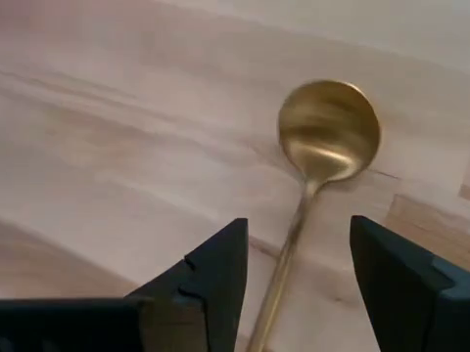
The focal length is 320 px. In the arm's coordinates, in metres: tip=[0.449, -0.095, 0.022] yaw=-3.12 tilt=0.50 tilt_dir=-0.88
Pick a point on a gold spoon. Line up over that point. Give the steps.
Gold spoon: pixel (328, 123)
Going straight down, the gripper lands at: (316, 222)
Gap right in the image: about 0.007 m
Gap up in the image: about 0.040 m
Image right, in the arm's axes = (cos(yaw), sin(yaw)) = (cos(-3.12), sin(-3.12)) = (-1.000, -0.022)
Image up, in the arm's axes = (-sin(yaw), cos(yaw)) = (0.022, -1.000)
Move = gap right * image right + gap up * image up = 0.007 * (-1.000, -0.022) + 0.040 * (0.022, -1.000) = (-0.006, -0.040) m
New position = tip + move = (0.449, -0.095) + (-0.006, -0.040) = (0.443, -0.135) m
Distance to move = sqrt((-0.006)^2 + (-0.040)^2) = 0.040 m
Lined up before moving (within 0.02 m)? 0.040 >= 0.02, so no
